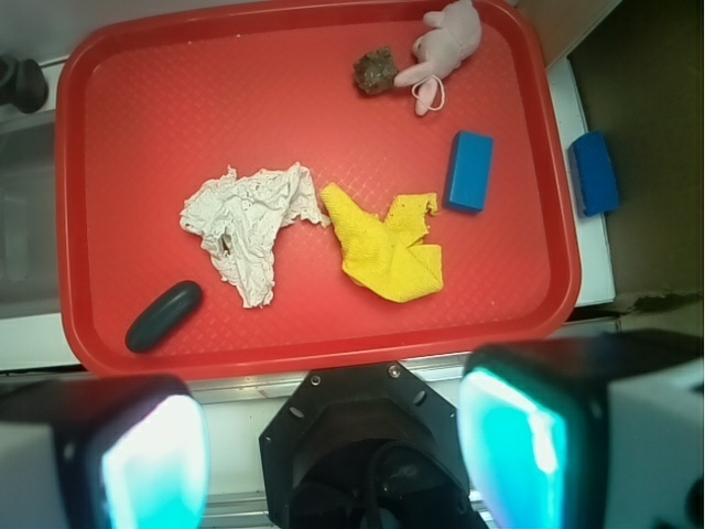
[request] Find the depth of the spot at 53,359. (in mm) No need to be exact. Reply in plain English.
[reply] Along the camera's viewing axis, the spot at 53,359 is 292 millimetres out.
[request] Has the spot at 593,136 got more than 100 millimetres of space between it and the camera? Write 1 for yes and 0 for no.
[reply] 1
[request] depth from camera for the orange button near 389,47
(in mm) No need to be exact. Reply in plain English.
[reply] No orange button in view, so I can't say.
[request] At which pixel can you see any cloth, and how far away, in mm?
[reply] 388,246, 258 millimetres
